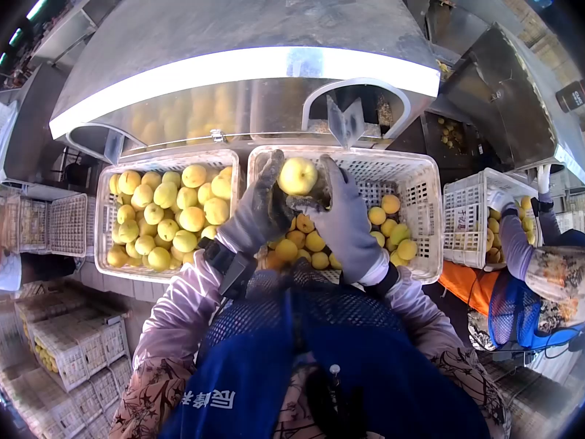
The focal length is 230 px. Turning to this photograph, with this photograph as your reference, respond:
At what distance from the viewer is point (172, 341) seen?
244 mm

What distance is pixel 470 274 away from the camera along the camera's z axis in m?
0.58

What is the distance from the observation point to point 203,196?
616mm

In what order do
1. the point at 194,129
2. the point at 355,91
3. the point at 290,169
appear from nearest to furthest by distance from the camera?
the point at 290,169, the point at 355,91, the point at 194,129

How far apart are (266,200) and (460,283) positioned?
71.9 centimetres

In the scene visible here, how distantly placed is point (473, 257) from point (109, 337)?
2232mm

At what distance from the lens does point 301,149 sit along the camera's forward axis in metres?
0.55

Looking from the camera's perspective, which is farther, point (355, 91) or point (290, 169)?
point (355, 91)

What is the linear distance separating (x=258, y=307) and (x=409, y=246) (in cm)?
55.7

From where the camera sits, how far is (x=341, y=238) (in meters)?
0.31

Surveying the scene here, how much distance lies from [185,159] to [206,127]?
118 millimetres

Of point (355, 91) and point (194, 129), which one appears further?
point (194, 129)

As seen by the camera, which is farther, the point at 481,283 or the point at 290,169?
the point at 481,283

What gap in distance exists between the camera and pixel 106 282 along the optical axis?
1.29 m

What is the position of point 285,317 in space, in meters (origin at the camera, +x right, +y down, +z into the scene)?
(-0.009, 0.114, 0.243)

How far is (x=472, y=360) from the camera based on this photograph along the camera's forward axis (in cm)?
17.6

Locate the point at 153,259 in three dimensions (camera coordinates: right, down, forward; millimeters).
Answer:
(-406, 116, 560)

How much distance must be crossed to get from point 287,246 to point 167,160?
1.460ft

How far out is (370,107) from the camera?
49.3cm

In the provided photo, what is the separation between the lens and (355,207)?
1.015 feet

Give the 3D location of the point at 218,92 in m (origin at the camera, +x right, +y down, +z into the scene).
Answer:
(-0.232, -0.405, 0.605)

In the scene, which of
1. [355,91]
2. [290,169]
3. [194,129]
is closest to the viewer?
[290,169]

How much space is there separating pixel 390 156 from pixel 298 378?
1.832 feet
